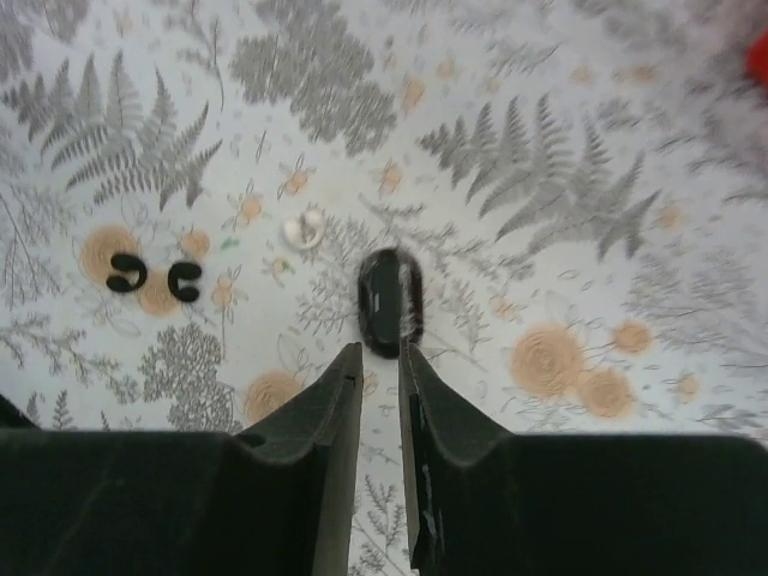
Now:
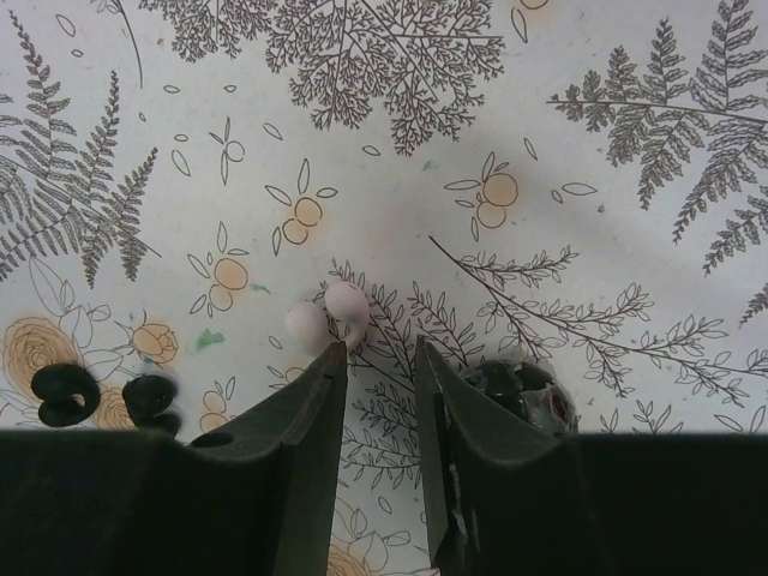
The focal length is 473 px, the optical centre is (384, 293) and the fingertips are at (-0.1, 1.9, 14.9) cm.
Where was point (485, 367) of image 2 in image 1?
[380, 257]
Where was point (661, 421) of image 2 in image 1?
[464, 290]
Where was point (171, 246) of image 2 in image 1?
[218, 191]
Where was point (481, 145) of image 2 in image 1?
[385, 156]
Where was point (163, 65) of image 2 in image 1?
[235, 103]
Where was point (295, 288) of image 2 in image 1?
[286, 216]
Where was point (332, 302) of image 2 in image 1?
[306, 224]
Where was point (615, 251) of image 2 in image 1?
[442, 205]
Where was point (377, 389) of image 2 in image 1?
[324, 272]
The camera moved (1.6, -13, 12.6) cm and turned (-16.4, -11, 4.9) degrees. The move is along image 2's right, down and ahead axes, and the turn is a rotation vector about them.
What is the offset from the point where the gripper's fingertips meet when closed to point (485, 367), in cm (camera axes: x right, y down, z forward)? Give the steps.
Match in image 1: (380, 257)
Lens distortion: small
Without the rotation = (380, 257) rotated by (16.4, 11, -4.9) degrees = (466, 108)
Shift in y = 108 - 367 = -259 px
Pixels from centre = 108 - 293 = -185 px
Depth = (focal length × move down - pixels from centre × move ahead) / shift = (473 × (-13) - (-185) × 12.6) / (-259) = (-6149 - (-2331)) / (-259) = -3818 / (-259) = 14.7 cm
Right of the camera = (x - centre x) × depth / focal length = (485 - 384) × 14.7 / 473 = 3.1 cm
Down from the camera = (y - centre y) × depth / focal length = (367 - 293) × 14.7 / 473 = 2.3 cm
Offset = (right, down, depth) - fingertips = (3.1, 2.3, 14.7) - (-0.1, 1.9, 14.9) = (3.2, 0.4, -0.2) cm
Is that point where the fingertips would close? maybe
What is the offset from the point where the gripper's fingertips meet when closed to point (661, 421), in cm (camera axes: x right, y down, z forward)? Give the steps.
Match in image 1: (464, 290)
Lens distortion: small
Without the rotation = (464, 290) rotated by (16.4, 11, -4.9) degrees = (562, 134)
Shift in y = 134 - 421 = -287 px
Pixels from centre = 134 - 293 = -159 px
Depth = (focal length × move down - pixels from centre × move ahead) / shift = (473 × (-13) - (-159) × 12.6) / (-287) = (-6149 - (-2003.4)) / (-287) = -4145.6 / (-287) = 14.4 cm
Right of the camera = (x - centre x) × depth / focal length = (661 - 384) × 14.4 / 473 = 8.4 cm
Down from the camera = (y - centre y) × depth / focal length = (421 - 293) × 14.4 / 473 = 3.9 cm
Offset = (right, down, depth) - fingertips = (8.4, 3.9, 14.4) - (-0.1, 1.9, 14.9) = (8.5, 2.0, -0.5) cm
Is that point where the fingertips would close? no
